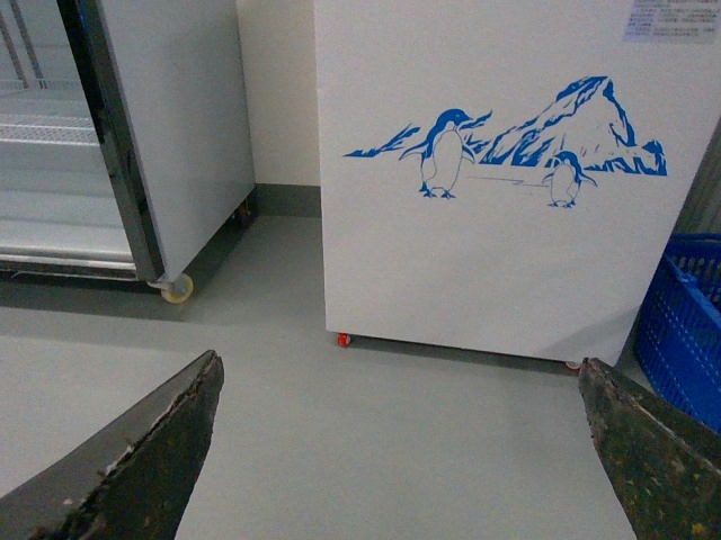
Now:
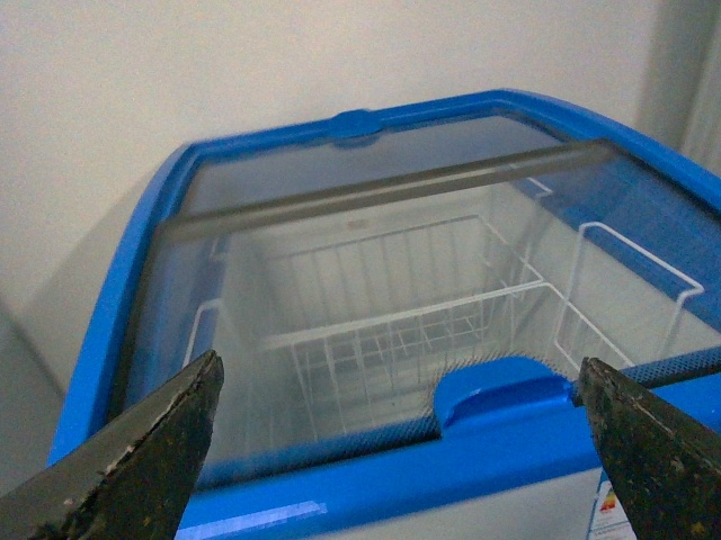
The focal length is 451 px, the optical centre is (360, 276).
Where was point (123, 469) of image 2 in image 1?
on the gripper
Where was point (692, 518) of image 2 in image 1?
on the gripper
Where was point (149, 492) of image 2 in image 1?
on the gripper
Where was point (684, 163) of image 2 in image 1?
out of view
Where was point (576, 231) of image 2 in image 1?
out of view
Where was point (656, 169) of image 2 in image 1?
out of view
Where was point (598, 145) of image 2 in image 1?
out of view
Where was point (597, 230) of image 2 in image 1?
out of view
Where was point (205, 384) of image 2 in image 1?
on the gripper
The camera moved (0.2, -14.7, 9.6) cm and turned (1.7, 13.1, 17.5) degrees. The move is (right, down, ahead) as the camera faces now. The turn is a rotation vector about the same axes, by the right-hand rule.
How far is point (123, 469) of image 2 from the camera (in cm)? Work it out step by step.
In image 1: it moves with the camera, so can't triangulate
Depth by eye: about 6.5 cm
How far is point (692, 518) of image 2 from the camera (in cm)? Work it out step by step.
In image 1: it moves with the camera, so can't triangulate
Depth by eye: about 7.2 cm
